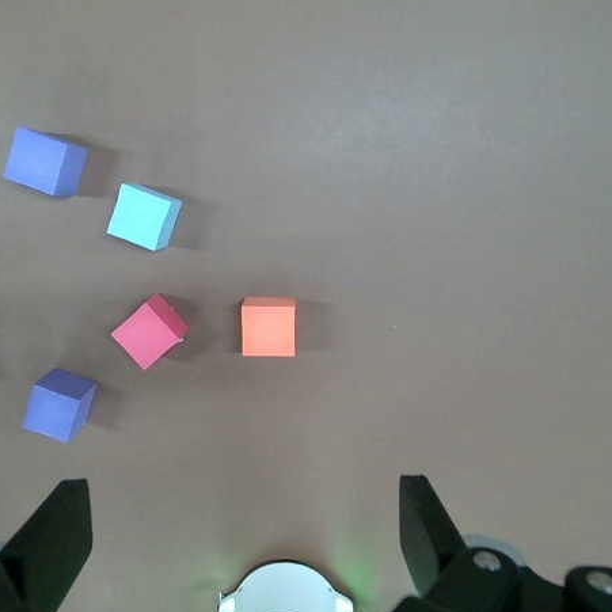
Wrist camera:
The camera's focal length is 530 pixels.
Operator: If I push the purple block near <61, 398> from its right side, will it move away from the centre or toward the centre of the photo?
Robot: away from the centre
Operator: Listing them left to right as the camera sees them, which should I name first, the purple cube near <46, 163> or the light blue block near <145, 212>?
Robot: the purple cube
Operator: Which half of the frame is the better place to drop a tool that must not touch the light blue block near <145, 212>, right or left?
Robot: right
